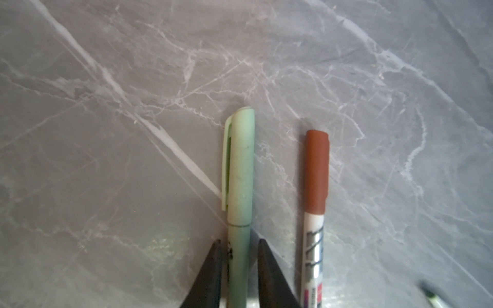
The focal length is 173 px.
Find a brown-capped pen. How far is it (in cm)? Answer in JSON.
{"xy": [315, 173], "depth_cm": 9.2}
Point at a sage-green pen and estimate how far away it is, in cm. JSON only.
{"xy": [237, 266], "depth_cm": 8.6}
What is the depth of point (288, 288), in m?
0.065
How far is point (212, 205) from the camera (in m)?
0.099
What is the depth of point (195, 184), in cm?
10.0
